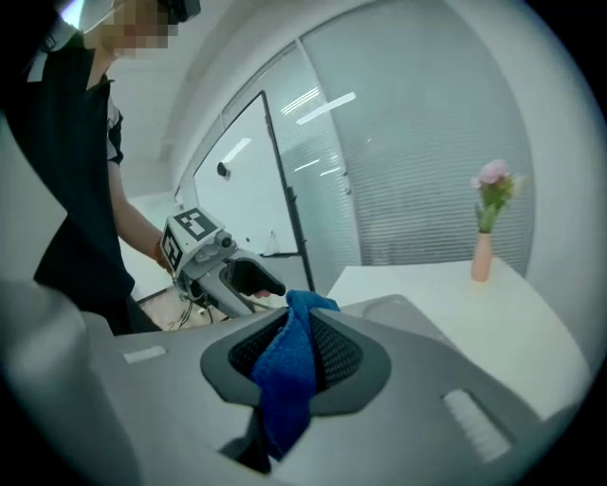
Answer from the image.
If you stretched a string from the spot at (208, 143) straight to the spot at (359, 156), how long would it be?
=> 191.2 centimeters
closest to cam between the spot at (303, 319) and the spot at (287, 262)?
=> the spot at (303, 319)
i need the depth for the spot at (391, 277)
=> 42.4 centimeters
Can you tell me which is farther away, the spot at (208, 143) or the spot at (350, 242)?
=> the spot at (208, 143)
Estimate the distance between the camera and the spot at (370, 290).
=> 39.5 centimeters
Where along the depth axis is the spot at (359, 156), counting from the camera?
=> 69.4 centimeters
